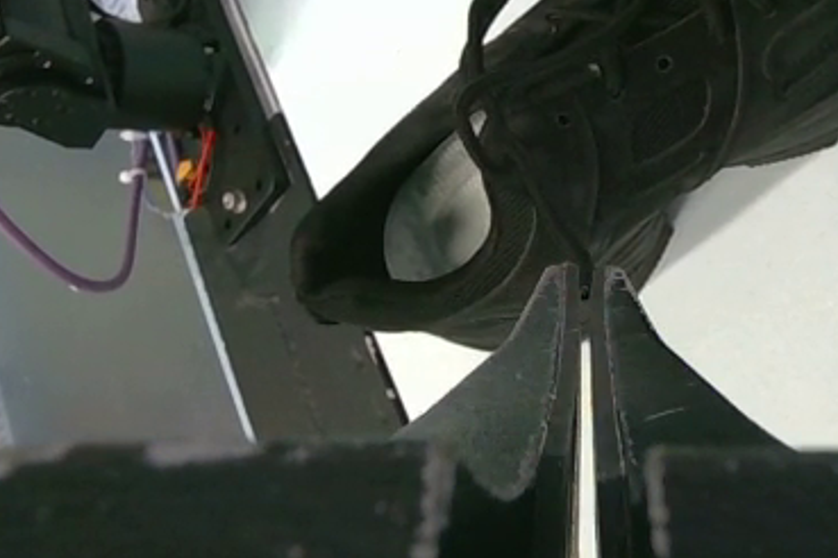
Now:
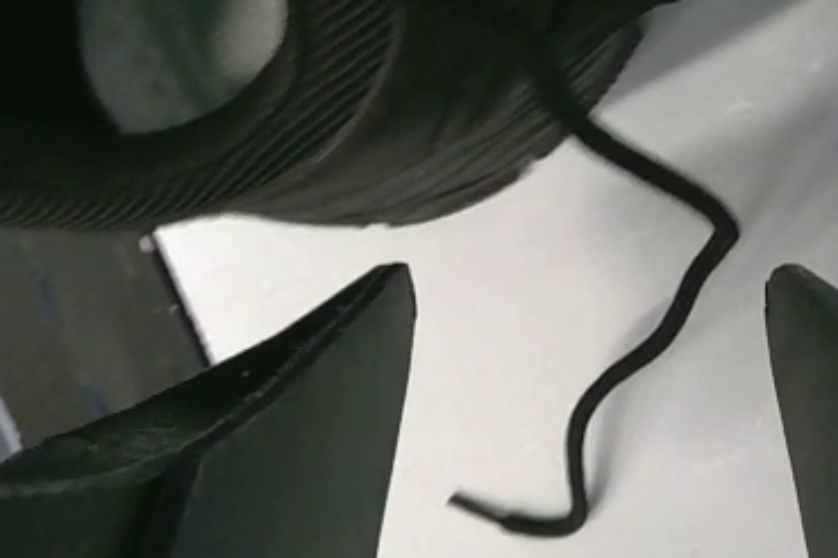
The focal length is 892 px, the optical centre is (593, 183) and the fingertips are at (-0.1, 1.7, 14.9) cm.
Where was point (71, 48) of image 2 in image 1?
[382, 253]
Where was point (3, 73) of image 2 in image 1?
[361, 261]
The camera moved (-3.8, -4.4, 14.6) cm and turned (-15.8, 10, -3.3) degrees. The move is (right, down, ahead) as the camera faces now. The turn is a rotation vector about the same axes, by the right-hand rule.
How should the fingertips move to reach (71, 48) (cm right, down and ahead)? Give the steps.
Same point in image 1: (382, 253)
Lens distortion: small
Corrected for the turn = (382, 253) rotated by (15.8, -10, 3.3) degrees = (205, -17)
Disparity in x = 205 - 71 = 134 px
Pixels from centre = 205 - 593 = -388 px
Depth = (focal length · move right - pixels from centre · move ahead) / disparity = (892 · (-3.8) - (-388) · 14.6) / 134 = (-3389.6 - (-5664.8)) / 134 = 2275.2 / 134 = 17.0 cm
Right of the camera = (x - centre x) · depth / focal length = (71 - 593) · 17.0 / 892 = -9.9 cm
Down from the camera = (y - centre y) · depth / focal length = (48 - 183) · 17.0 / 892 = -2.6 cm
Offset = (right, down, depth) - fingertips = (-9.9, -2.6, 17.0) - (-0.1, 1.7, 14.9) = (-9.8, -4.3, 2.1) cm
Between the fingers? no
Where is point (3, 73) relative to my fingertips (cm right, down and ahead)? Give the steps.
Same point in image 1: (361, 261)
Lens distortion: small
Corrected for the turn = (361, 261) rotated by (15.8, -10, 3.3) degrees = (181, -10)
Disparity in x = 181 - 3 = 178 px
Pixels from centre = 181 - 593 = -412 px
Depth = (focal length · move right - pixels from centre · move ahead) / disparity = (892 · (-3.8) - (-412) · 14.6) / 178 = (-3389.6 - (-6015.2)) / 178 = 2625.6 / 178 = 14.8 cm
Right of the camera = (x - centre x) · depth / focal length = (3 - 593) · 14.8 / 892 = -9.8 cm
Down from the camera = (y - centre y) · depth / focal length = (73 - 183) · 14.8 / 892 = -1.8 cm
Offset = (right, down, depth) - fingertips = (-9.8, -1.8, 14.8) - (-0.1, 1.7, 14.9) = (-9.7, -3.5, -0.1) cm
Between the fingers? no
